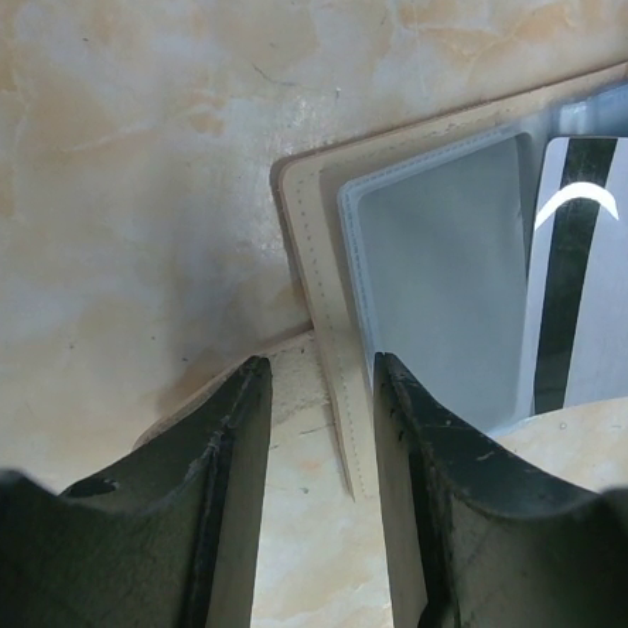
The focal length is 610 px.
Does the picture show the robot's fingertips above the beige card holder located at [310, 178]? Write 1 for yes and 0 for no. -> 0.
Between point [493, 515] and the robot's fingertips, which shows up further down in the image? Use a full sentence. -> In the image, point [493, 515] appears further down.
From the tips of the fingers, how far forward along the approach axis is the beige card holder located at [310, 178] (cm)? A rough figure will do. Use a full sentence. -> In the pointing direction, the distance still to close between the jaws and the beige card holder located at [310, 178] is 3 cm.
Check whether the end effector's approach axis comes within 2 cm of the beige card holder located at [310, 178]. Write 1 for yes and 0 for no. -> 0
